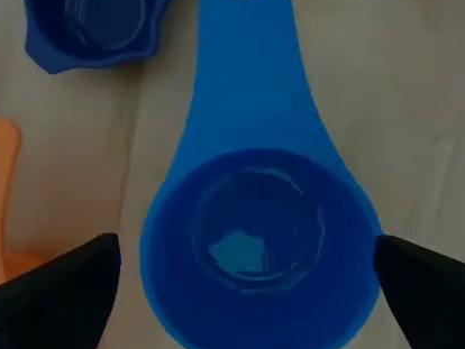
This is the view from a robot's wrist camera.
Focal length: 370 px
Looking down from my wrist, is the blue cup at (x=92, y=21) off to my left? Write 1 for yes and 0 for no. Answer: 1
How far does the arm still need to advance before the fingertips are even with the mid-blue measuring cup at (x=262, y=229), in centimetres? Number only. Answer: 4.9
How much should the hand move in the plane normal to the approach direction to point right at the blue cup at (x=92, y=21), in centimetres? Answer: left by 6.5 and up by 7.0
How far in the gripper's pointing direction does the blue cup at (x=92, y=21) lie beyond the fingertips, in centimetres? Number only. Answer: 7.0
